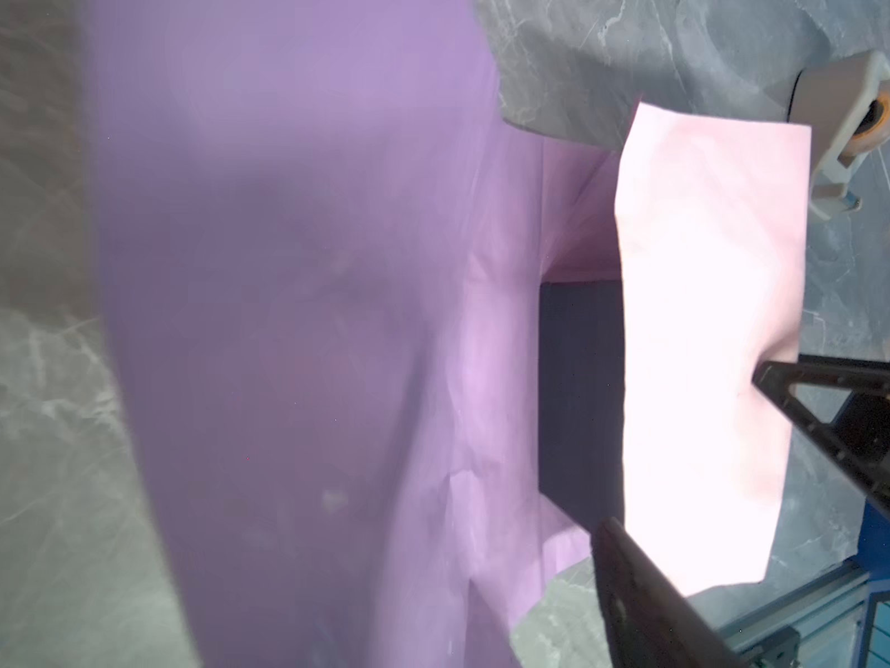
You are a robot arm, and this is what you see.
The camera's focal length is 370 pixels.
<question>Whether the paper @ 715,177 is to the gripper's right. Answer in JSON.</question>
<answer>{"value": true}</answer>
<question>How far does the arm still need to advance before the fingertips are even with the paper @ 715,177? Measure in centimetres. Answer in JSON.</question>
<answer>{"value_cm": 12.6}</answer>
